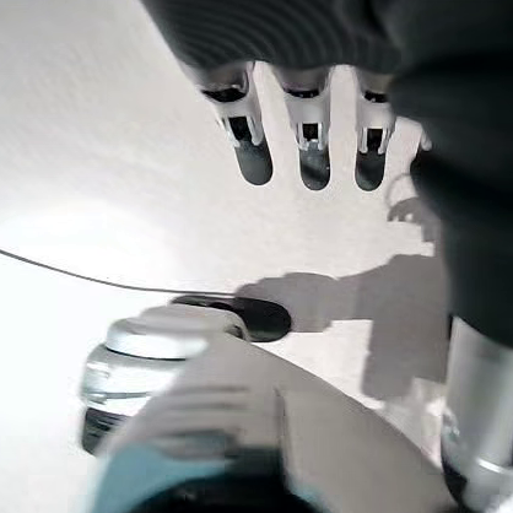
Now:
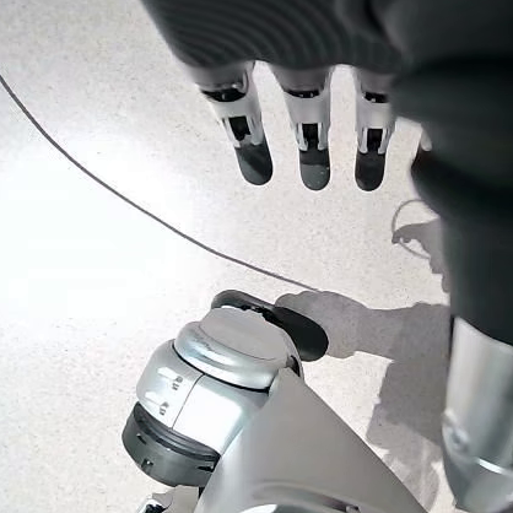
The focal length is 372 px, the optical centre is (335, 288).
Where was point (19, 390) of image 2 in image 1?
[2, 454]
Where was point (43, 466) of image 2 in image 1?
out of view
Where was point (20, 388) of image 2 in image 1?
[2, 451]
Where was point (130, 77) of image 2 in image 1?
[8, 118]
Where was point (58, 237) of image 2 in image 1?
out of view
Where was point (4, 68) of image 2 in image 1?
out of view
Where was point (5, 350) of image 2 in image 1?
out of view
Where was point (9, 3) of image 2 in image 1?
out of view
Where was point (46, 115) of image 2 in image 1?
out of view
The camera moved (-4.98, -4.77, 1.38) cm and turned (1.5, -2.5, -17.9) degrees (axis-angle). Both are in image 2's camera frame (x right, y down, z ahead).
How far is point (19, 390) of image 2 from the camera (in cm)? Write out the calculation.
In image 1: (2, 454)
Lens distortion: too large to triangulate
Estimated depth ≈ 53.1 cm
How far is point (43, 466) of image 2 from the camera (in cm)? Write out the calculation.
In image 1: out of view, so can't triangulate
Estimated depth ≈ 53.6 cm
